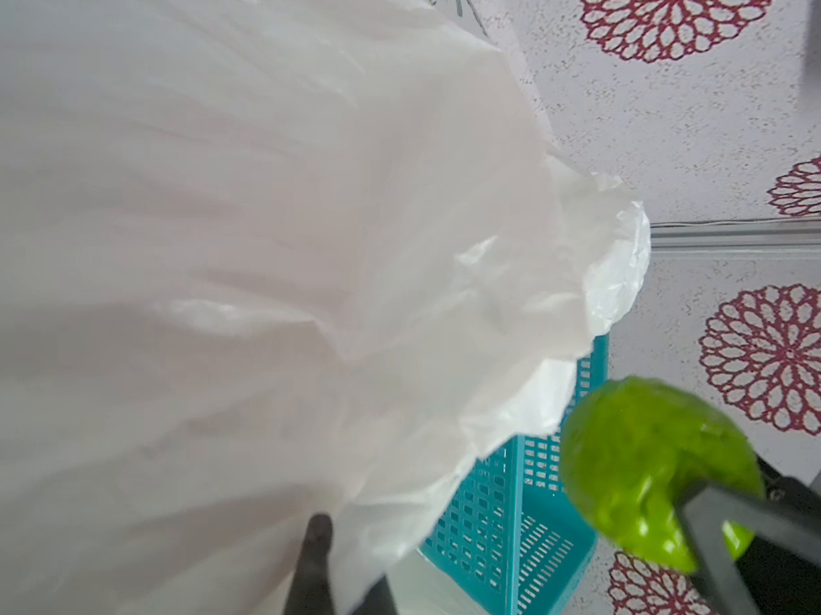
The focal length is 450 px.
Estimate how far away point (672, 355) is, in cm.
74.9
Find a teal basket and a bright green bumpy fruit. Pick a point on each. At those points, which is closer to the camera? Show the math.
Teal basket: at (511, 542), depth ~ 31.3 cm
Bright green bumpy fruit: at (646, 441), depth ~ 17.3 cm
Comparison: 17.3 < 31.3
Closer to the camera: bright green bumpy fruit
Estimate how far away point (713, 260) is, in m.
0.761
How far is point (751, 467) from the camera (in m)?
0.173
